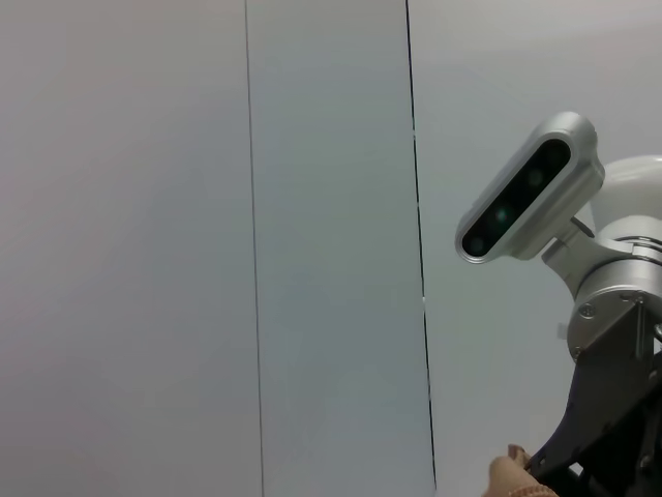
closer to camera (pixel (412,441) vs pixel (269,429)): pixel (269,429)
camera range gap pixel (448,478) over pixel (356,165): 143 millimetres
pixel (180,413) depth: 491 millimetres
